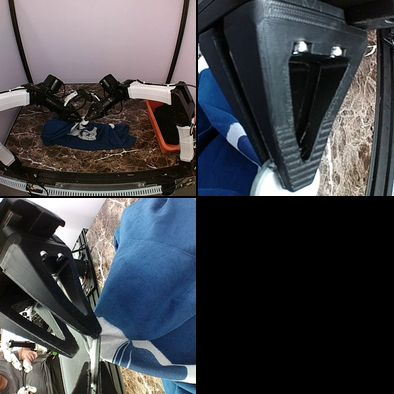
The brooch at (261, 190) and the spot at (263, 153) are 0.016 meters apart.
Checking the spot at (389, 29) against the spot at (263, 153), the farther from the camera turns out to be the spot at (389, 29).
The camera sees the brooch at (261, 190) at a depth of 0.088 meters.
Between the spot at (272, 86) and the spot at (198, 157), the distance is 0.184 meters.
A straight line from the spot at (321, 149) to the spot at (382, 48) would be 0.425 meters long.
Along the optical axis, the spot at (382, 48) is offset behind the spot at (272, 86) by 0.391 meters.
